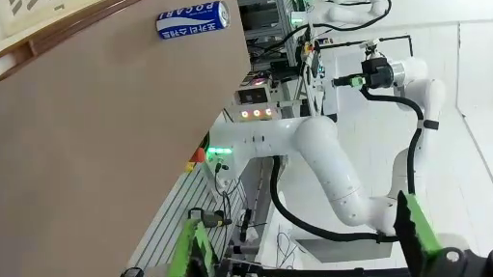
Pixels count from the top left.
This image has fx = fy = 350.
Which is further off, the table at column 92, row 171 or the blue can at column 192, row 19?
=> Probably the blue can.
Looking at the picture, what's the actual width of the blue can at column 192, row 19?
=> Approximately 5.1 cm.
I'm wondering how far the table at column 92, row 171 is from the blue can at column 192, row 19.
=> Best guess: 31.3 cm.
